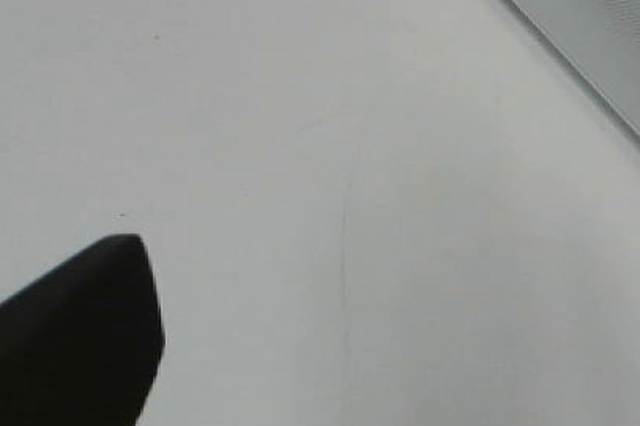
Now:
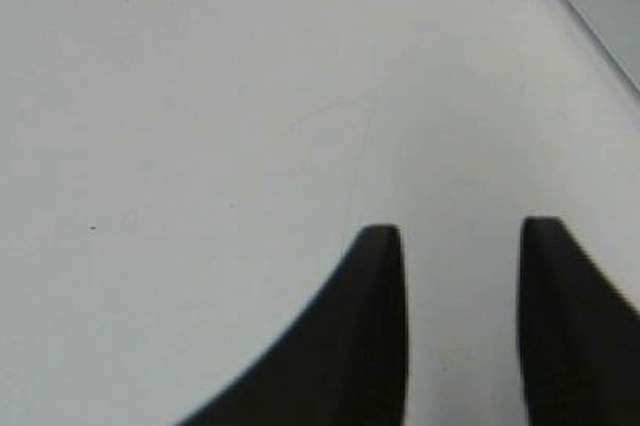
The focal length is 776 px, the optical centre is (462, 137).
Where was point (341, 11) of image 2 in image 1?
[339, 42]
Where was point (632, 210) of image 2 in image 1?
[597, 189]
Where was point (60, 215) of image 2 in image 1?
[91, 198]
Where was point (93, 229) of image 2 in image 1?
[120, 209]
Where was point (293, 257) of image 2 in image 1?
[297, 228]
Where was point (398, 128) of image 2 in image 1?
[389, 129]
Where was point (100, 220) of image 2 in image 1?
[126, 201]
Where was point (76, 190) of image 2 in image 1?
[106, 178]
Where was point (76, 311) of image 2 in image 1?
hidden
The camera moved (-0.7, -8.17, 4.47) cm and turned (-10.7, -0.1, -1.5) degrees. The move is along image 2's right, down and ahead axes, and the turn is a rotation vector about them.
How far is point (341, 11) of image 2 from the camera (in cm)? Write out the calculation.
Same point in image 1: (339, 42)
Lens distortion: small
With the camera's turn undone = (339, 42) rotated by (10.7, 0.1, 1.5) degrees = (340, -114)
Disparity in y = -114 - 11 = -125 px
Pixels from centre = -114 - 137 = -251 px
Depth = (focal length · move down - pixels from centre · move ahead) / disparity = (776 · (-8.17) - (-251) · 4.47) / (-125) = (-6339.92 - (-1121.97)) / (-125) = -5217.95 / (-125) = 41.7 cm
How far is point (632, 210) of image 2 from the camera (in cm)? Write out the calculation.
Same point in image 1: (597, 189)
Lens distortion: small
With the camera's turn undone = (597, 189) rotated by (10.7, 0.1, 1.5) degrees = (600, 47)
Disparity in y = 47 - 210 = -163 px
Pixels from centre = 47 - 137 = -90 px
Depth = (focal length · move down - pixels from centre · move ahead) / disparity = (776 · (-8.17) - (-90) · 4.47) / (-163) = (-6339.92 - (-402.3)) / (-163) = -5937.62 / (-163) = 36.4 cm
